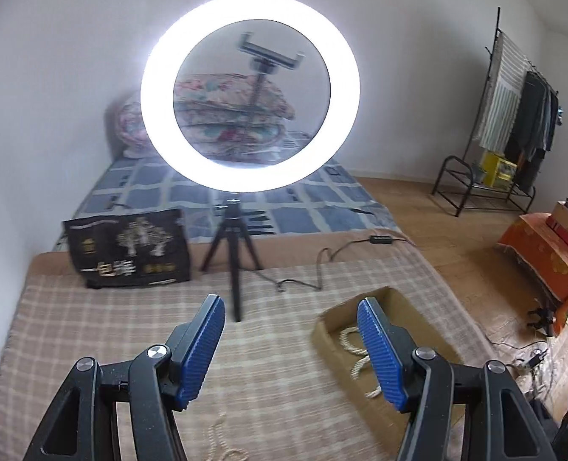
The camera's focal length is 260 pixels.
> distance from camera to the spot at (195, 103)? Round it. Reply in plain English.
The distance between the lens and the spot at (195, 103) is 89 cm.
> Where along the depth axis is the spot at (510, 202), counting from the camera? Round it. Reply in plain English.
From the lens, the spot at (510, 202) is about 219 cm away.
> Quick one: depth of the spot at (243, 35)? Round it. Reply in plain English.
From the viewpoint of this photo, the spot at (243, 35) is 22 cm away.
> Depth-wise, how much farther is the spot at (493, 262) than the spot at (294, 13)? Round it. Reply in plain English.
The spot at (493, 262) is farther from the camera than the spot at (294, 13) by 101 cm.
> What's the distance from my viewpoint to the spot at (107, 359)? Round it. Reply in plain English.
The camera is separated from the spot at (107, 359) by 30 cm.
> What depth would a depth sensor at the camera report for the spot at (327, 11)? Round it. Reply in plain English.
The spot at (327, 11) is at a depth of 112 cm.
